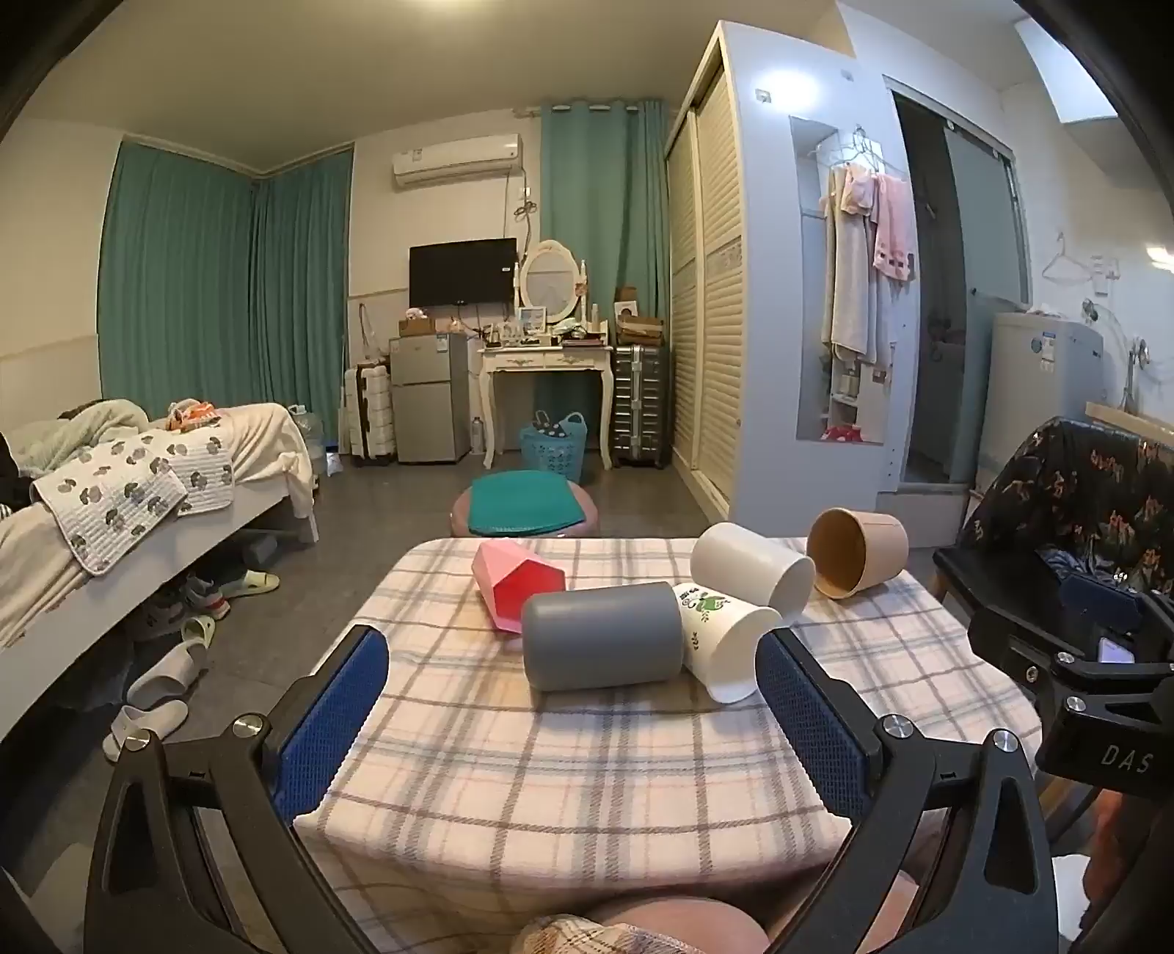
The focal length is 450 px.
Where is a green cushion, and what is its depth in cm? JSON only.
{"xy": [515, 501], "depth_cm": 78.6}
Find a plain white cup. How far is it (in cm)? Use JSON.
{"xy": [735, 561], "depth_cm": 36.2}
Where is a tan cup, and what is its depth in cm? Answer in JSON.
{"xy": [850, 561], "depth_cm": 41.5}
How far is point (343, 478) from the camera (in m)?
2.571
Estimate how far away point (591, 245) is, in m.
2.543
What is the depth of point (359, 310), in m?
2.796
